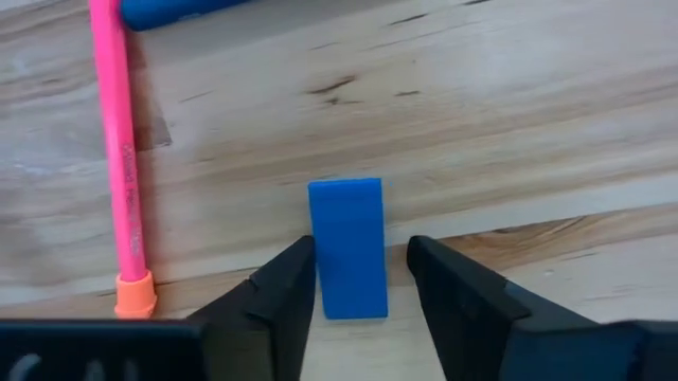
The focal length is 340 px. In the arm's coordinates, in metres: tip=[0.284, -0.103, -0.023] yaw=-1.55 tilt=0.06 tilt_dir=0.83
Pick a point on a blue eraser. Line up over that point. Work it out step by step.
Blue eraser: pixel (348, 249)
Where the gripper would land: (373, 253)
Gap right in the picture: about -0.008 m
Gap up in the picture: about 0.008 m
Picture right, in the arm's axes = (cos(yaw), sin(yaw)) = (cos(-1.55), sin(-1.55)) = (0.021, -1.000)
Picture up, in the arm's axes = (-sin(yaw), cos(yaw)) = (1.000, 0.021)
Move = gap right * picture right + gap up * picture up = -0.008 * (0.021, -1.000) + 0.008 * (1.000, 0.021) = (0.008, 0.008) m
Goal = tip + move = (0.284, -0.103) + (0.008, 0.008) = (0.292, -0.095) m
Distance to move = sqrt(0.008^2 + 0.008^2) = 0.011 m
Lined up to begin with (within 0.02 m)? 0.011 < 0.02, so yes
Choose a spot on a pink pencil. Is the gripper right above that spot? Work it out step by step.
Pink pencil: pixel (120, 159)
Where the gripper would land: (373, 253)
Gap right in the picture: about -0.069 m
Gap up in the picture: about 0.033 m
Picture right, in the arm's axes = (cos(yaw), sin(yaw)) = (cos(-1.55), sin(-1.55)) = (0.021, -1.000)
Picture up, in the arm's axes = (-sin(yaw), cos(yaw)) = (1.000, 0.021)
Move = gap right * picture right + gap up * picture up = -0.069 * (0.021, -1.000) + 0.033 * (1.000, 0.021) = (0.032, 0.070) m
Goal = tip + move = (0.284, -0.103) + (0.032, 0.070) = (0.316, -0.033) m
Distance to move = sqrt(0.032^2 + 0.070^2) = 0.077 m
Lined up (within 0.02 m)? 0.077 >= 0.02, so no
